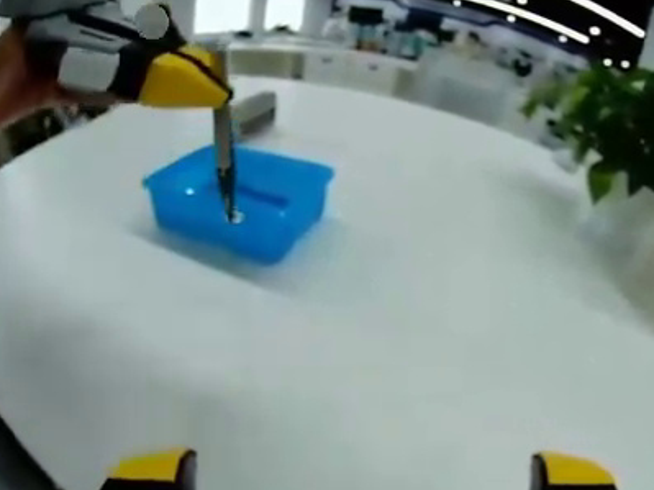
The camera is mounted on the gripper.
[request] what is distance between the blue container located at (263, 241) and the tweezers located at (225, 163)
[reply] 107 millimetres
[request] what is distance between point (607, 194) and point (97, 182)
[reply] 734 millimetres
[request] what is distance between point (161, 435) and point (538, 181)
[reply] 734 millimetres
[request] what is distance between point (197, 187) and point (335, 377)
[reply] 290 millimetres
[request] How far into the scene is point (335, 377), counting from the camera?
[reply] 220 millimetres
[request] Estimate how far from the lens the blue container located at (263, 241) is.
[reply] 298 millimetres
